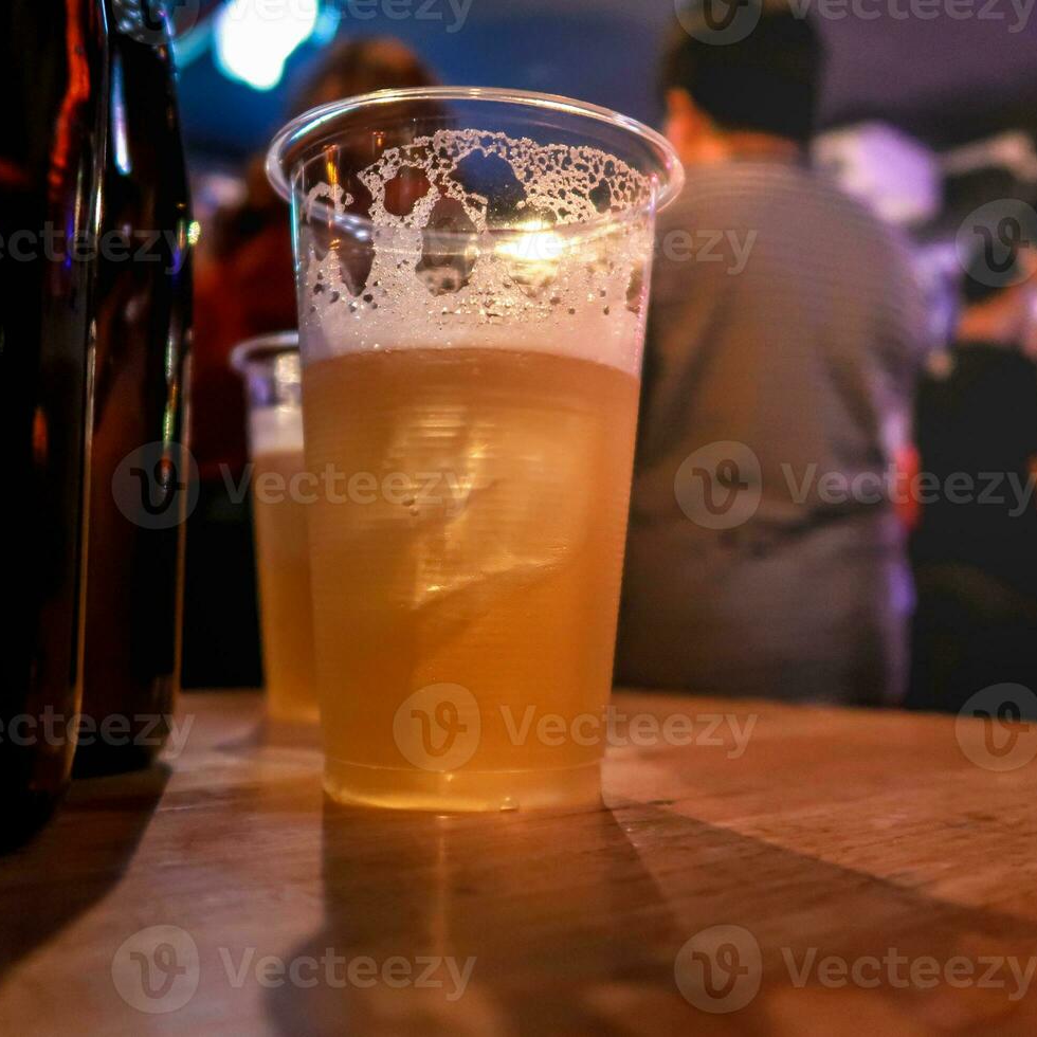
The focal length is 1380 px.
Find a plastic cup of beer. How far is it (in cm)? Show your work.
Location: (467, 431)
Edges: (460, 811), (473, 89)
Size in the image = √((473 − 460)² + (811 − 89)²) = 722 px
Actual size ≈ 12.7 cm
Depth = focal length × actual size / size in the image = 1380 × 12.7 / 722 = 24.3 cm
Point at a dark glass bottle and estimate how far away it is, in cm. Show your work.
Location: (139, 420)
Edges: (126, 768), (145, 35)
Size in the image = √((145 − 126)² + (768 − 35)²) = 733 px
Actual size ≈ 15.0 cm
Depth = focal length × actual size / size in the image = 1380 × 15.0 / 733 = 28.2 cm
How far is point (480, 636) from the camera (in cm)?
23.9
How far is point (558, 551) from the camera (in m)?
0.245
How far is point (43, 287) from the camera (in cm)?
20.1
